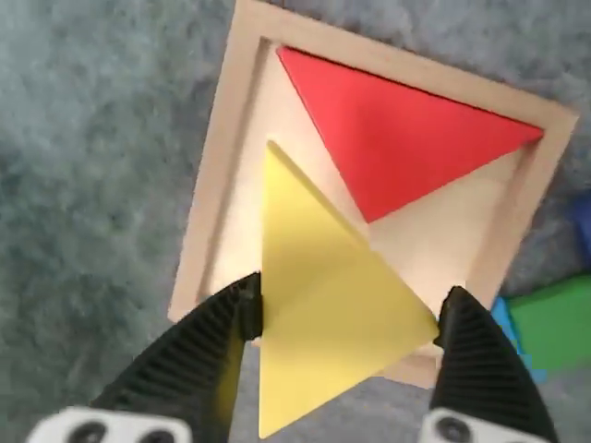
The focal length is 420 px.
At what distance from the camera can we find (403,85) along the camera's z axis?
14.4 cm

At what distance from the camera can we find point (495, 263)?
15.9 centimetres

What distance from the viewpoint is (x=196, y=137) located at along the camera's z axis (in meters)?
0.159

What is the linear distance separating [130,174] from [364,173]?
0.298 ft

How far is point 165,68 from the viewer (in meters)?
0.153

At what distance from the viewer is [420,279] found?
0.168m

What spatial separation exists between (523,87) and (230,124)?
10.5 centimetres

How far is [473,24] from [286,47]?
0.065m

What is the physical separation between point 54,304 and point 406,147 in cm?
16.0

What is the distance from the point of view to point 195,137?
159 millimetres

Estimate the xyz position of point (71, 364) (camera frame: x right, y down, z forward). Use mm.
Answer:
(-105, 64, 188)

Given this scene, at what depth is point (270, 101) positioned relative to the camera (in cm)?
15.1

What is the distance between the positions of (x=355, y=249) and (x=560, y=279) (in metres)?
0.109

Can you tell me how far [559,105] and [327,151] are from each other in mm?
81

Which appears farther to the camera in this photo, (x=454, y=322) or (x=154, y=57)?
(x=154, y=57)

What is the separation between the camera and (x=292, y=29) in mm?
140

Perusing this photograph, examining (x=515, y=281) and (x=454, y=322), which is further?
(x=515, y=281)

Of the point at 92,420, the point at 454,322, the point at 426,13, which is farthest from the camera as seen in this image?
the point at 426,13

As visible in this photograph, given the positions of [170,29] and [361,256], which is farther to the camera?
[170,29]

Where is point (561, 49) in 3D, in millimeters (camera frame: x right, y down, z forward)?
(90, -60, 145)

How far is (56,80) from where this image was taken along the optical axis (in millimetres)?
155

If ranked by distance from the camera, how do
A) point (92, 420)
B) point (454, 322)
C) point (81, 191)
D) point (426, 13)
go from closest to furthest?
1. point (92, 420)
2. point (454, 322)
3. point (426, 13)
4. point (81, 191)

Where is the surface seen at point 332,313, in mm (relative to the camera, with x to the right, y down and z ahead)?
(8, 26, 116)
